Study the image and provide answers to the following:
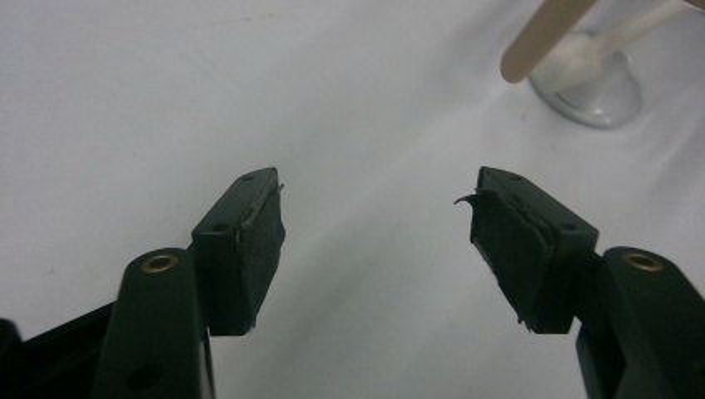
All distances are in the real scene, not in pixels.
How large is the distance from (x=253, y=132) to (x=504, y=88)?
14.5 cm

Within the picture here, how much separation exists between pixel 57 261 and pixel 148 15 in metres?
0.137

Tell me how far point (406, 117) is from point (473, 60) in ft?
0.201

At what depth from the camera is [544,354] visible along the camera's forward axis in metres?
0.158

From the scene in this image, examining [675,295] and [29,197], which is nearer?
[675,295]

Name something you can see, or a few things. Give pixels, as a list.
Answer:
- ring [632, 92]
- glass lid [586, 82]

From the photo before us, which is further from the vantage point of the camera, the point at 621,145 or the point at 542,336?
the point at 621,145

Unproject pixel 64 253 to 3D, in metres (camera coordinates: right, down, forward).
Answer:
(-0.119, 0.022, 0.148)

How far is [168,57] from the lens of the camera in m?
0.189

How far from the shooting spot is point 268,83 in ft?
0.624

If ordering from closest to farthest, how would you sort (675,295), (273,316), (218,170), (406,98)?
(675,295) → (273,316) → (218,170) → (406,98)

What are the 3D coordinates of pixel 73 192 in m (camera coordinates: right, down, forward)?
(-0.123, -0.003, 0.157)

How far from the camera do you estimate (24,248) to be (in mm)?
146

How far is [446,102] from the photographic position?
0.201 m

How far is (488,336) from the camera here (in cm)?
15.8

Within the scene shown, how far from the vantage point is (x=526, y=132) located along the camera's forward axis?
0.201 m

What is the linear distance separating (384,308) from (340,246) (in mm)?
33

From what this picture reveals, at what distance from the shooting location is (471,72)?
0.211 m
